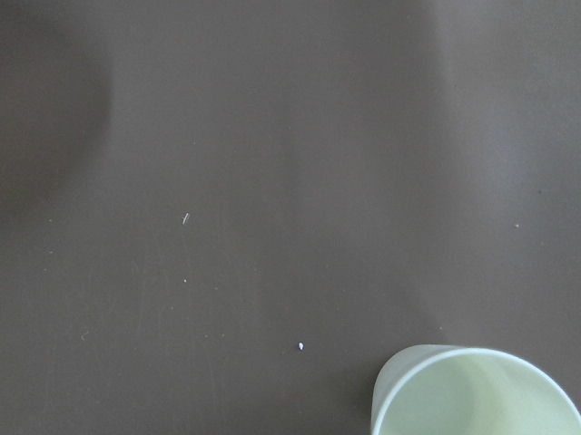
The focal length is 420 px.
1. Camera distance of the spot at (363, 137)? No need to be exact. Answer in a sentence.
From the viewpoint of this photo, the spot at (363, 137) is 25 cm away.
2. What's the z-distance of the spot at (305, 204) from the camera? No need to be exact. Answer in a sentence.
The camera sees the spot at (305, 204) at a depth of 25 cm.
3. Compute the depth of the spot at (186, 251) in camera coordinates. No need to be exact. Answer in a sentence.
The distance from the camera to the spot at (186, 251) is 25 cm.
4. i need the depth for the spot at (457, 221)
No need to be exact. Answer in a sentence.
The camera sees the spot at (457, 221) at a depth of 24 cm.
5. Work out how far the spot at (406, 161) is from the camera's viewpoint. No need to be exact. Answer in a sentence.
The spot at (406, 161) sits 25 cm from the camera.
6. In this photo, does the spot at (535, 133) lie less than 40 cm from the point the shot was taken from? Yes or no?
Yes
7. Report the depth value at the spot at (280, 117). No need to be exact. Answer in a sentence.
The z-distance from the camera to the spot at (280, 117) is 26 cm.
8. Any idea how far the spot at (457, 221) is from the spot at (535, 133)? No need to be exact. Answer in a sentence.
The estimated distance from the spot at (535, 133) to the spot at (457, 221) is 7 cm.
